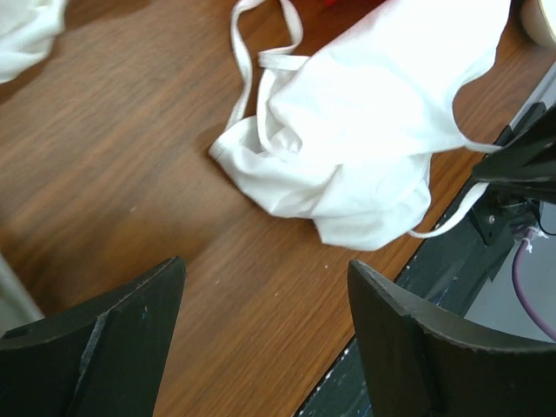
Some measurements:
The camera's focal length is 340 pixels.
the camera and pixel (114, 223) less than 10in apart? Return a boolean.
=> true
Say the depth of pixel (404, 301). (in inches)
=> 3.8in from the camera.
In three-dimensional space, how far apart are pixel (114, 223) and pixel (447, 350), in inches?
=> 7.1in or so.
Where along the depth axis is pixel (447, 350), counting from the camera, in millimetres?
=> Pixel (447, 350) sits about 61mm away.
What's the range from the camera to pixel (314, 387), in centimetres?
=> Roughly 27.5cm.
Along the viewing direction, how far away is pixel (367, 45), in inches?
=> Estimated at 7.3in.
